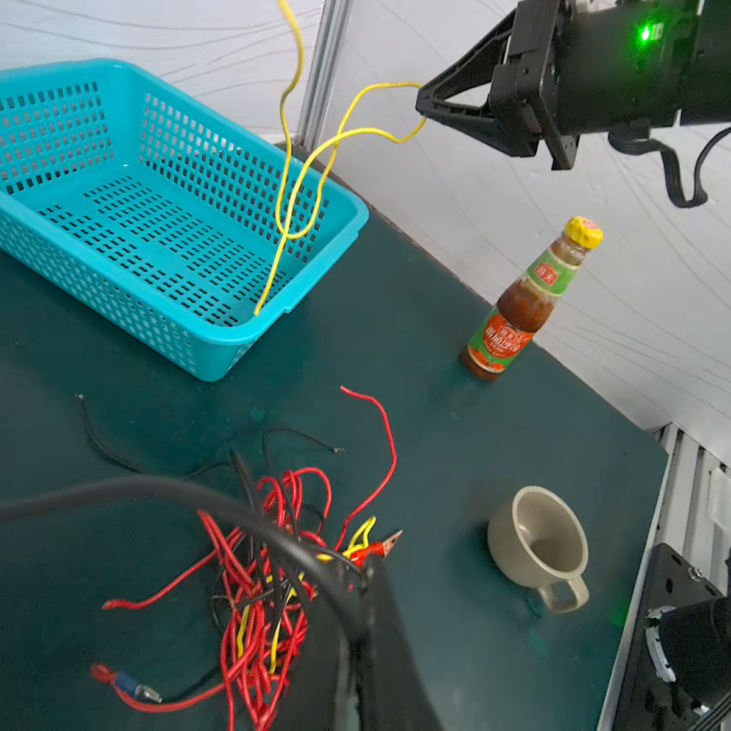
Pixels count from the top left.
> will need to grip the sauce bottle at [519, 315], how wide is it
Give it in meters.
about 0.047 m
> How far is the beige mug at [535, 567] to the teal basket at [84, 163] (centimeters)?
about 59.2 cm
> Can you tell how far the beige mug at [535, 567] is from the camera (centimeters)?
about 30.7 cm
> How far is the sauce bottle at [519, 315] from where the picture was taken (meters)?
about 0.425 m
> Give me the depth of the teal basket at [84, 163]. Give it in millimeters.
about 473 mm
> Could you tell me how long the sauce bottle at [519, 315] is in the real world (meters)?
about 0.186 m
